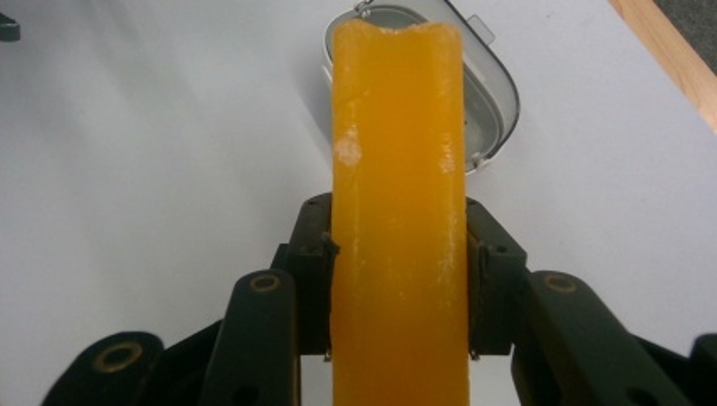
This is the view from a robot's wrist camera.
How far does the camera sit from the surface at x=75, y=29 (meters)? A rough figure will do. Roughly 0.27 m.
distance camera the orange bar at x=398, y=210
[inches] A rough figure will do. Roughly 3 in.
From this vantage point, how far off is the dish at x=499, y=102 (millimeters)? Roughly 211 mm.
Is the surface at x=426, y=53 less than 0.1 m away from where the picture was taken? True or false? True.
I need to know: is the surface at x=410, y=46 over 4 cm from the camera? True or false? True.
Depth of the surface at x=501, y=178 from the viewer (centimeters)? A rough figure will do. Roughly 26 cm.
